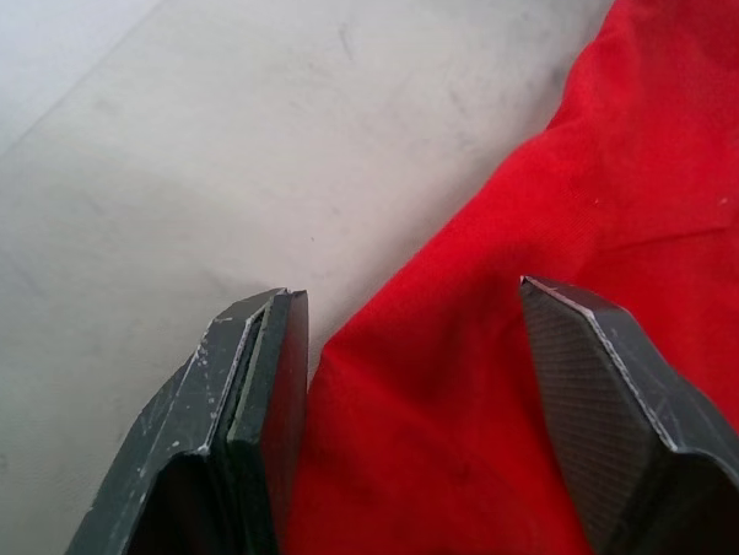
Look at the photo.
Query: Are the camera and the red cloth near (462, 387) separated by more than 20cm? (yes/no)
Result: No
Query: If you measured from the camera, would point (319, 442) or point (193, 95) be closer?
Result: Point (319, 442)
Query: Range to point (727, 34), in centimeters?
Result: Approximately 14.3cm
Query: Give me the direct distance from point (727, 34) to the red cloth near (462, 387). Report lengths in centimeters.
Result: Approximately 13.8cm
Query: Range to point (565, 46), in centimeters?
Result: Approximately 15.2cm
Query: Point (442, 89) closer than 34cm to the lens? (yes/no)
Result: Yes
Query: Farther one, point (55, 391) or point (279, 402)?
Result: Point (55, 391)
